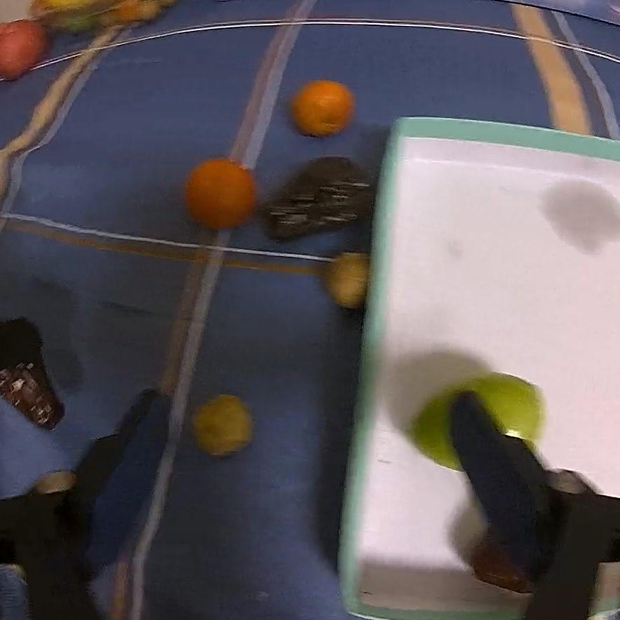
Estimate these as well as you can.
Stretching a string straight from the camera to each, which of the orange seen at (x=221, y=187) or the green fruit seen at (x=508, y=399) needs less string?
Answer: the green fruit
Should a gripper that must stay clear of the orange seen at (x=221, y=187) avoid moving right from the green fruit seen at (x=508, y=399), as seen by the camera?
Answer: no
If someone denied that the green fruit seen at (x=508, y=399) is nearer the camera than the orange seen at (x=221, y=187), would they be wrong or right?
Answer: wrong
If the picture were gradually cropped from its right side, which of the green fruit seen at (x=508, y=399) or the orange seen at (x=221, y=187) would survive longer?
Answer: the orange
